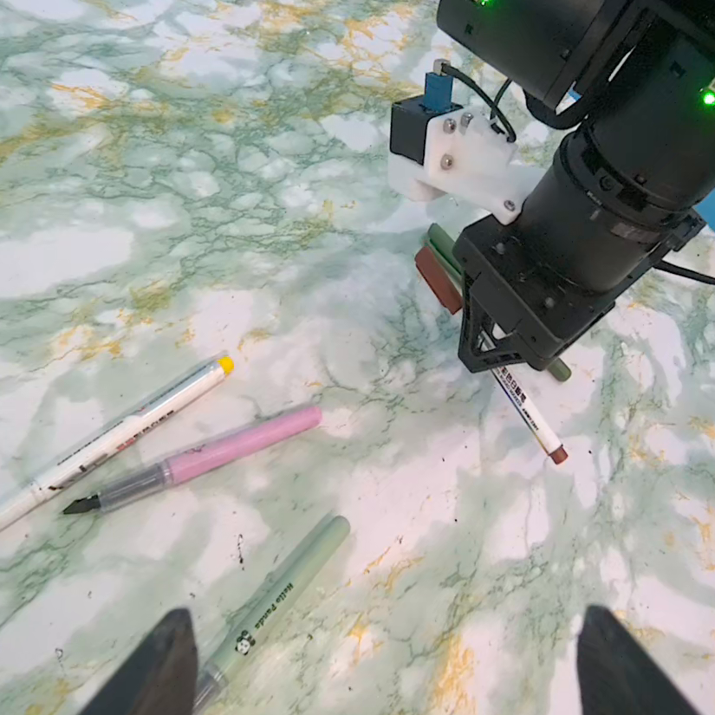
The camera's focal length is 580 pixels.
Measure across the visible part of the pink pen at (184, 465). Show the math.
Actual size ≈ 11.9 cm
Endpoints: (74, 513), (319, 408)
Size in pixels = √((319 − 74)² + (513 − 408)²) = 267 px
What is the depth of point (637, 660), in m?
0.08
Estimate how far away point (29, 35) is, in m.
0.40
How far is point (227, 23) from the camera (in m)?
0.49
